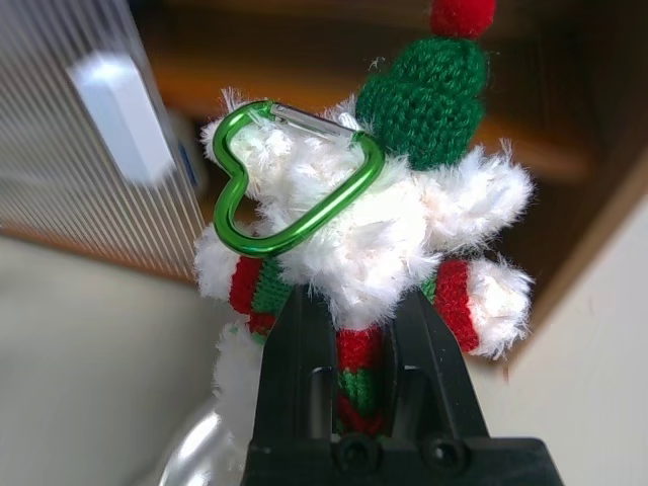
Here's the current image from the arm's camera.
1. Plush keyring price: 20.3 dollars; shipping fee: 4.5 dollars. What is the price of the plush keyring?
20.3 dollars
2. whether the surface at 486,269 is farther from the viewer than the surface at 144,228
no
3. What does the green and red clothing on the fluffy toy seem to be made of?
Knitted yarn
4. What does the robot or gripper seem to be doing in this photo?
The gripper is picking up or holding a fluffy white stuffed toy.
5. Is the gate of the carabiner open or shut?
Shut
